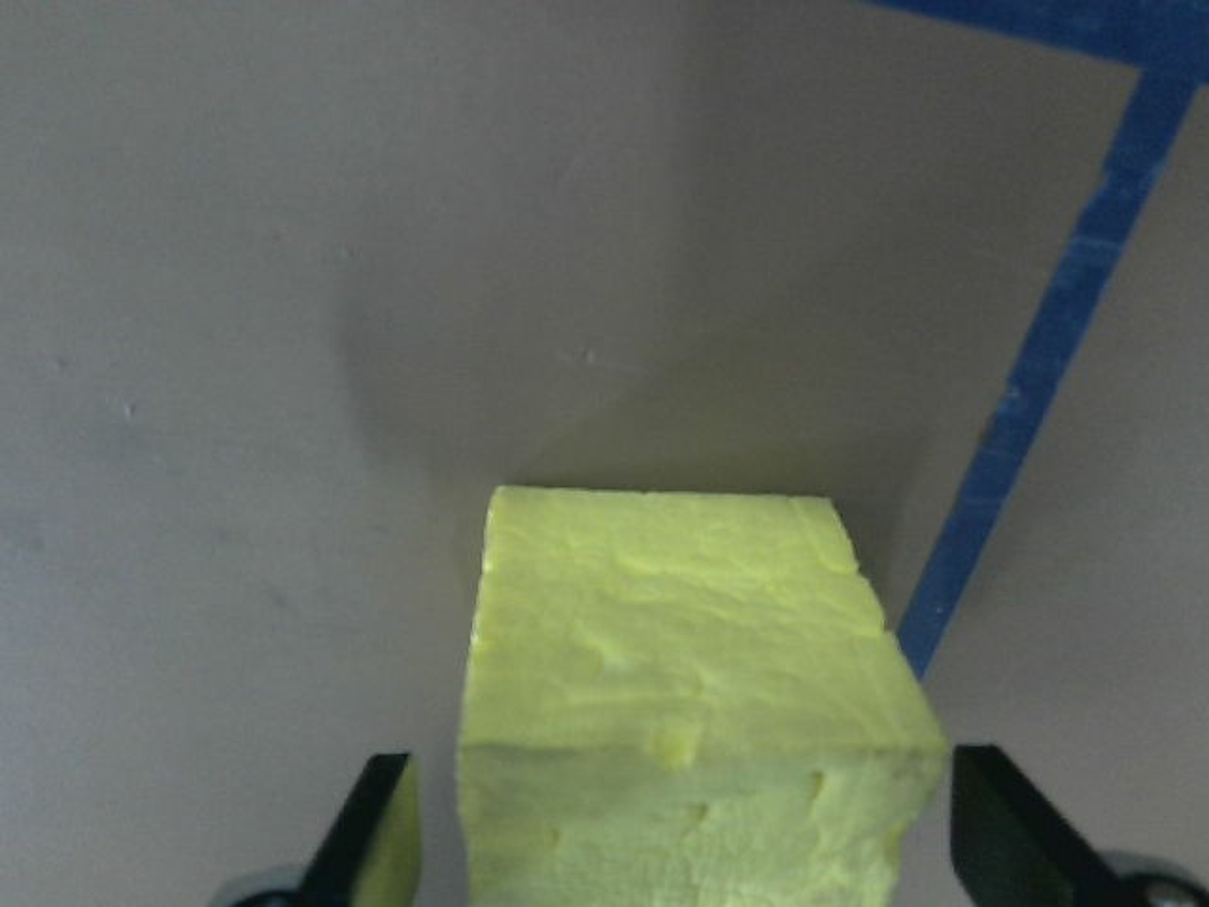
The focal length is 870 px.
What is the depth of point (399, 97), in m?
0.124
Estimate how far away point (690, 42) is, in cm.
12.3
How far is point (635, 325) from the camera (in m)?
0.143
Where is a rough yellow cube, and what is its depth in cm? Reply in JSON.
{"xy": [699, 726], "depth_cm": 11.0}
